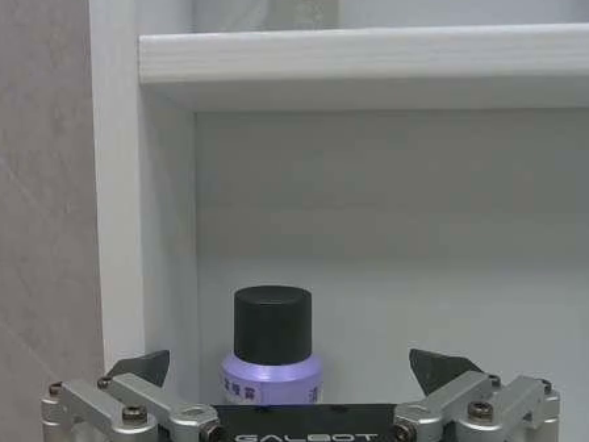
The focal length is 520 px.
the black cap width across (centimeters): 3.3
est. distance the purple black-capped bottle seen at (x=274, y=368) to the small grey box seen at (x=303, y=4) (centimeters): 16.1
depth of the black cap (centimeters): 21.5
